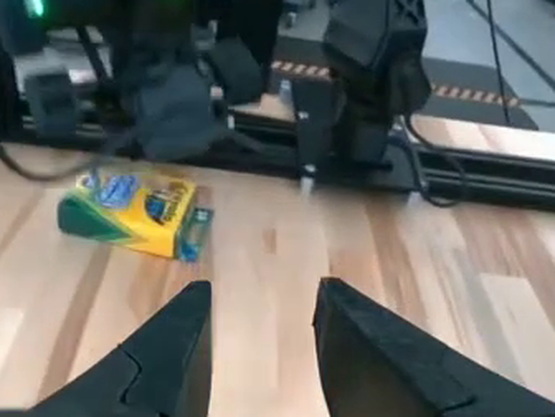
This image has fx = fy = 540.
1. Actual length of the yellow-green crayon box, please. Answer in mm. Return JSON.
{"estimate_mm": 120}
